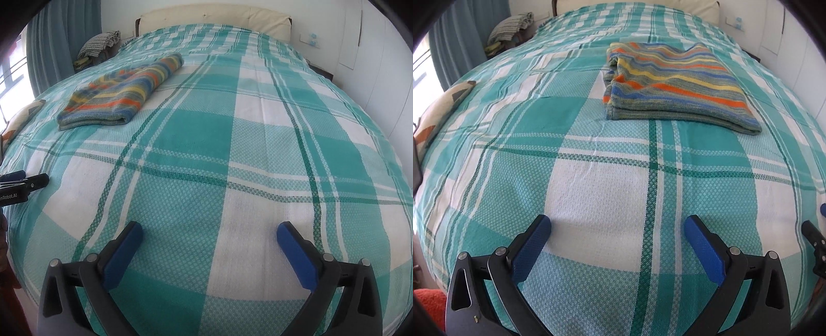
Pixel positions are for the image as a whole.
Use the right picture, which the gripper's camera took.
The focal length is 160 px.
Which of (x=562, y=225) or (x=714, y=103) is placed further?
(x=714, y=103)

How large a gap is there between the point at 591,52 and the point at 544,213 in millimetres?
324

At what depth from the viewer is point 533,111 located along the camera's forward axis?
161mm

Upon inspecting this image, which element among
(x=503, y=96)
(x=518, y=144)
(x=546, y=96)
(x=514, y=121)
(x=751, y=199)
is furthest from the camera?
(x=503, y=96)

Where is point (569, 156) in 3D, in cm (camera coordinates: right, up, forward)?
(-3.7, 1.1, 12.0)

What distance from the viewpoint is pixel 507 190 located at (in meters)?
0.10

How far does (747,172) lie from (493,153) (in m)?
0.24

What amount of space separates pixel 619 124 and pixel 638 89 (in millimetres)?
45

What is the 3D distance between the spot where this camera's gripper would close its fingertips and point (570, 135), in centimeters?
7.8

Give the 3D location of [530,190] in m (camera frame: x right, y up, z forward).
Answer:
(-0.064, -0.015, 0.105)

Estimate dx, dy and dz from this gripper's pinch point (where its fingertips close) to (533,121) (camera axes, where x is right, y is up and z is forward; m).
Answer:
(-0.091, 0.088, 0.020)

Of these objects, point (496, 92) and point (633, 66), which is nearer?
point (633, 66)

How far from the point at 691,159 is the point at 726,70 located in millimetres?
183

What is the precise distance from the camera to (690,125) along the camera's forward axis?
0.449 feet

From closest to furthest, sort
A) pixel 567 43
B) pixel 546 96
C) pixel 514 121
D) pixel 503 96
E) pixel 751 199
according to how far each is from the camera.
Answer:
pixel 751 199 < pixel 514 121 < pixel 546 96 < pixel 503 96 < pixel 567 43

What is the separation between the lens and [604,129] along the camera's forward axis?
137 millimetres

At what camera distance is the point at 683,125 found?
0.450ft

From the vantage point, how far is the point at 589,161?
116 millimetres

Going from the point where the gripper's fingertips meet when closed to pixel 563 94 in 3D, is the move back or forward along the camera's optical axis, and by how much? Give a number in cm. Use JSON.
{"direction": "forward", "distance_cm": 4.8}

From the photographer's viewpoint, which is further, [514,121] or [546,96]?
[546,96]

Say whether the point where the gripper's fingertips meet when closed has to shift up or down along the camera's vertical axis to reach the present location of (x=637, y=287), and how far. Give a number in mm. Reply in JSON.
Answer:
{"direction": "down", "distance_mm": 30}

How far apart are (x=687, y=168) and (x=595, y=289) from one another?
0.10 meters

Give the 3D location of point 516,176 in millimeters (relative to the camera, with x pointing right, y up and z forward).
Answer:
(-83, -5, 112)

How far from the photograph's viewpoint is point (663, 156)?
0.385ft

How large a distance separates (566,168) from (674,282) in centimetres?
10.5

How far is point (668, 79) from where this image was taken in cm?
15.7

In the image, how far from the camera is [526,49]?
1.699 feet
